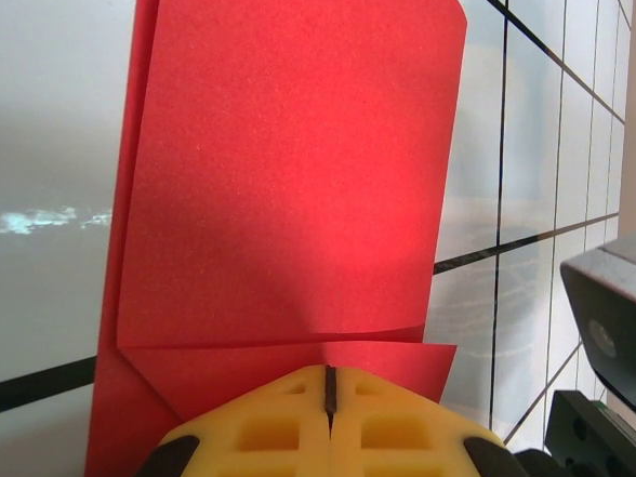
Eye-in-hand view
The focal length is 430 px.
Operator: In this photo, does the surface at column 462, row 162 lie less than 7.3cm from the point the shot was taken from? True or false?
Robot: False
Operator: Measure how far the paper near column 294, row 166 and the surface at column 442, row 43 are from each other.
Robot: 7.7cm
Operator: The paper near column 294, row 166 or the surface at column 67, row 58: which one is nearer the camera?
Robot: The surface at column 67, row 58
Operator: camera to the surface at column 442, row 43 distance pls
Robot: 13.2cm
